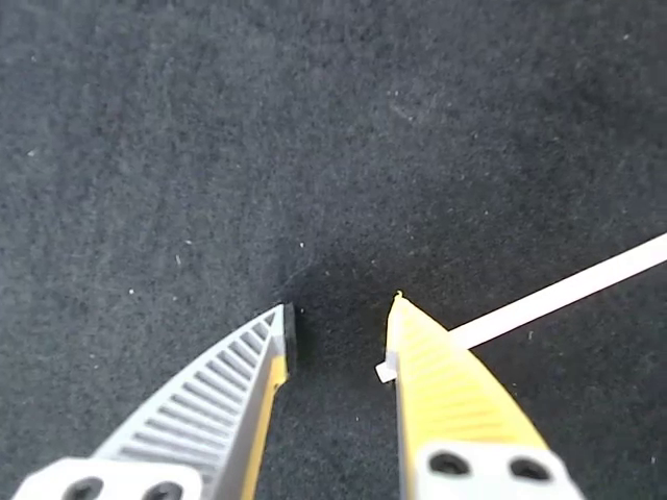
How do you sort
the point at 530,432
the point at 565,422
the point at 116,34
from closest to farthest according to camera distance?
the point at 530,432 → the point at 116,34 → the point at 565,422

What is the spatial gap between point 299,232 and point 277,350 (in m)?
0.029

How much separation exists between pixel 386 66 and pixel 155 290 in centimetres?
7.8

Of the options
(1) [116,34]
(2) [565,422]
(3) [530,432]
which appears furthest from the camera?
(2) [565,422]

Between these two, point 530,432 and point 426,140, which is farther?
point 426,140

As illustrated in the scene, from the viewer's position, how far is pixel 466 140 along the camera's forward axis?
0.375 ft

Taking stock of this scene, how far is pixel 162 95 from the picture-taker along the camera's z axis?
0.111m

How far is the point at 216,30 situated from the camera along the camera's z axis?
0.108 m

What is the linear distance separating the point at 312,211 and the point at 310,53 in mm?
37

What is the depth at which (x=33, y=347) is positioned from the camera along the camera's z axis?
4.81 inches

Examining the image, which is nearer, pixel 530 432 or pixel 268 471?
pixel 530 432

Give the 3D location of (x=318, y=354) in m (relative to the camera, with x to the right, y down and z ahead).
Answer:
(-0.001, 0.029, 0.124)

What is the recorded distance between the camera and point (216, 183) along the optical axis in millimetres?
115

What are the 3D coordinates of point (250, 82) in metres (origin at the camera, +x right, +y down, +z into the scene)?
(-0.017, -0.038, 0.111)

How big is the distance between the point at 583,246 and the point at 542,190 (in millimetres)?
18

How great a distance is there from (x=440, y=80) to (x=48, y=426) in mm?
134

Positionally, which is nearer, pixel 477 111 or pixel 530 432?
pixel 530 432

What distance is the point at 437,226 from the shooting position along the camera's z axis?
0.388 feet

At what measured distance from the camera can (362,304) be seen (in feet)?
0.399

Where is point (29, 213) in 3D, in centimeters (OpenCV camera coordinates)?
(-7.1, -0.8, 11.6)

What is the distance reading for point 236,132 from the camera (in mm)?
113

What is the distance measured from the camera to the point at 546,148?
0.377 ft

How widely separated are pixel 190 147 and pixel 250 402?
61 mm
